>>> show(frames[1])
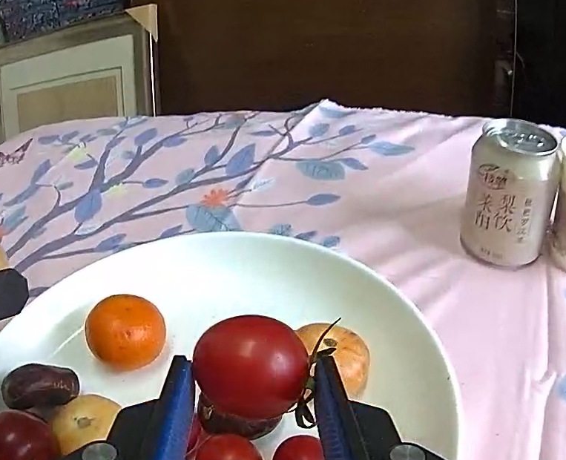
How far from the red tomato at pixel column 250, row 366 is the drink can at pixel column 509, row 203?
Approximately 0.224 metres.

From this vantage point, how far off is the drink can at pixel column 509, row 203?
Approximately 0.269 metres.

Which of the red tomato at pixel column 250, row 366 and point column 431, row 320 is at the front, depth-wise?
The red tomato at pixel column 250, row 366.

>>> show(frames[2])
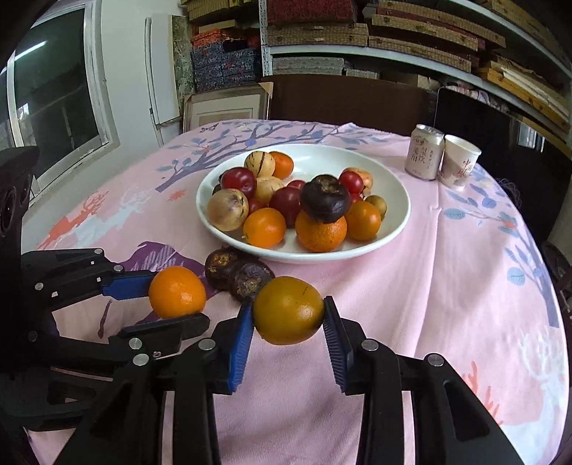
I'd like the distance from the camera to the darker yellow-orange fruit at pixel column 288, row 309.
Approximately 0.102 metres.

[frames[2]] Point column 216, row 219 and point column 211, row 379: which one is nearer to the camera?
Point column 211, row 379.

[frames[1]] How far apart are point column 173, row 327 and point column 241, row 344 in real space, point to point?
Approximately 0.163 metres.

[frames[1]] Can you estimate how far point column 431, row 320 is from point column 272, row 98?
Approximately 0.916 metres.

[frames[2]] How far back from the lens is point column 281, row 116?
Approximately 1.142 metres.

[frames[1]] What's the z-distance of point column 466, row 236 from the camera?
Approximately 0.313 metres.

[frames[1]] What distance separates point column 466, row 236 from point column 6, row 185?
Approximately 0.499 metres.

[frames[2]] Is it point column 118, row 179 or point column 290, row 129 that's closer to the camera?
Point column 118, row 179.

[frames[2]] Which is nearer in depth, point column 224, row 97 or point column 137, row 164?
Point column 137, row 164.

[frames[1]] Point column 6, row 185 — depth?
Approximately 0.479 metres.

